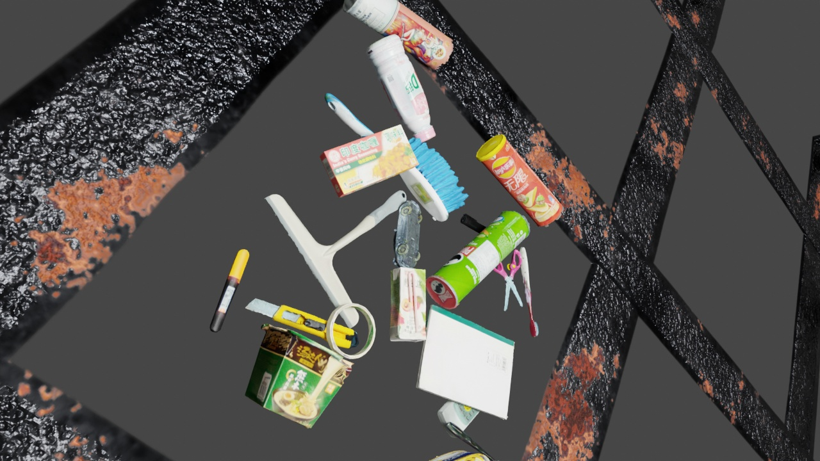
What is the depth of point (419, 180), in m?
1.026
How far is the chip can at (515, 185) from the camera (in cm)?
123.0
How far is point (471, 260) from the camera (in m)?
1.057
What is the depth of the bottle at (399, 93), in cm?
108.4
